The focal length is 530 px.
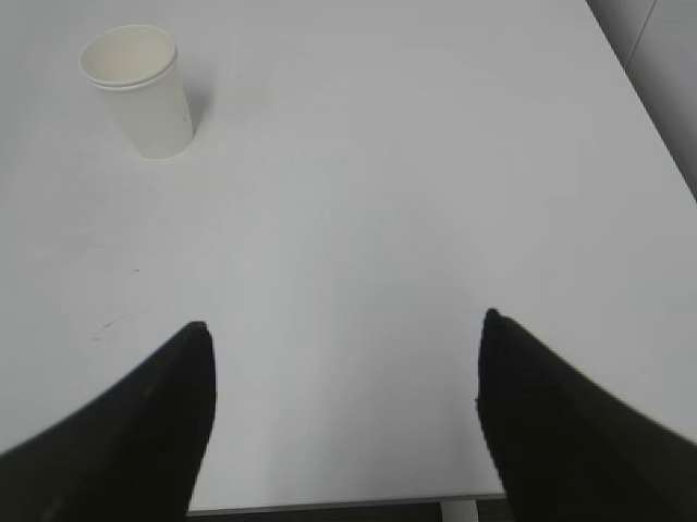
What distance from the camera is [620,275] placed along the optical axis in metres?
0.386

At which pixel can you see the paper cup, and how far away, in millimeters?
[138, 91], 400 millimeters

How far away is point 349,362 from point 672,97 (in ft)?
1.343

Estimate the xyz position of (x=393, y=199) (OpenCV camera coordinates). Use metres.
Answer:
(0.035, -0.034, 0.432)

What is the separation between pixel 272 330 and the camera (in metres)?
0.368

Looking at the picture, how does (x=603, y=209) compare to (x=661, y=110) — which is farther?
(x=661, y=110)

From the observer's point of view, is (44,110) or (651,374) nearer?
(651,374)

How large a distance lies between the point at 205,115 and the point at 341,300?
0.235 meters

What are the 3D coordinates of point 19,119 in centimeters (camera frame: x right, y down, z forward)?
(-30.6, -11.3, 49.7)

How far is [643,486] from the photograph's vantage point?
6.6 centimetres

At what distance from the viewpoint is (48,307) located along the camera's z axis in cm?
38.3

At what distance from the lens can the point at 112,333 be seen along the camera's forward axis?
0.370 m

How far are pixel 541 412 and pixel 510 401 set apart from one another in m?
0.012

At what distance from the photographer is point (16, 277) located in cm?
39.8

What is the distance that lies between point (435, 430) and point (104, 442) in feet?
0.922

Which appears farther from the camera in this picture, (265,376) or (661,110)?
(661,110)

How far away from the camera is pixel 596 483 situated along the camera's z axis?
0.075 m

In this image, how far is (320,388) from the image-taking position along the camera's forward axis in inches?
13.54
